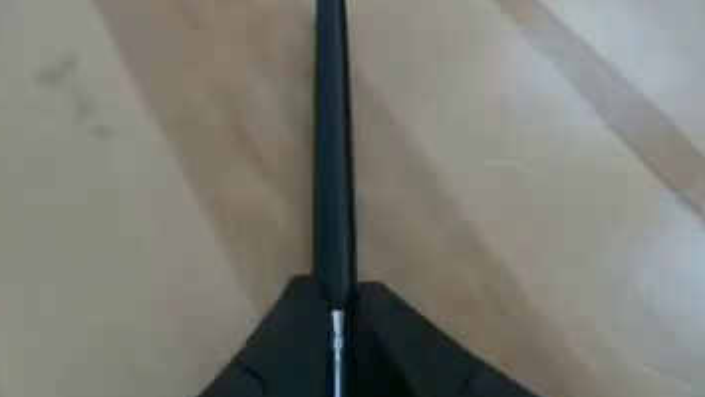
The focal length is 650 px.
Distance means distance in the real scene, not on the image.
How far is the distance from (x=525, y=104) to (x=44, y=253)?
0.127m

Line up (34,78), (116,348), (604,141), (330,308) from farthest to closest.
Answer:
(604,141) > (34,78) > (116,348) > (330,308)

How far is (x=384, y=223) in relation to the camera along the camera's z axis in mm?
154

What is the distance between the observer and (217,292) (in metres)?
0.135

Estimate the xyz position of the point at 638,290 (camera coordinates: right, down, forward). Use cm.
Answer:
(6.6, 2.2, 15.7)

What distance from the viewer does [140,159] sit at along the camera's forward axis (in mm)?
148

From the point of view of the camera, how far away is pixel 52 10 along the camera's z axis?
160mm

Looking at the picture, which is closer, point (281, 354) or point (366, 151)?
point (281, 354)

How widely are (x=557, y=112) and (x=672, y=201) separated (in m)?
0.036

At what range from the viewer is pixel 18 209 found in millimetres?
132

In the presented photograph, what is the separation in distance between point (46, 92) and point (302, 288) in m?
0.091

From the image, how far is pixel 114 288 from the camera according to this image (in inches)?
5.07

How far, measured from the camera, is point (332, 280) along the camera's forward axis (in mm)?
133

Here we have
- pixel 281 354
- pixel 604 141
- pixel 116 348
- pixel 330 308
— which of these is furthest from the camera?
pixel 604 141

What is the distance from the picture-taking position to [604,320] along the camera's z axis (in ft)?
0.497

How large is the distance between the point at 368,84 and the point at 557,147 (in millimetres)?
52

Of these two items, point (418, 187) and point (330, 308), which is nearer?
point (330, 308)

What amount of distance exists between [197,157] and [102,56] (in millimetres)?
38

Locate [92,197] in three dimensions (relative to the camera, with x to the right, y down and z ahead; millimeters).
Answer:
(-59, 0, 139)

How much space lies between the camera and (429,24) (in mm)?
186

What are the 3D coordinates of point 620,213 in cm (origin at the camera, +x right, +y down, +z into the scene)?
(6.6, 0.4, 16.8)

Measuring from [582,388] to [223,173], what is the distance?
0.092 m

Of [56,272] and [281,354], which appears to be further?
[56,272]
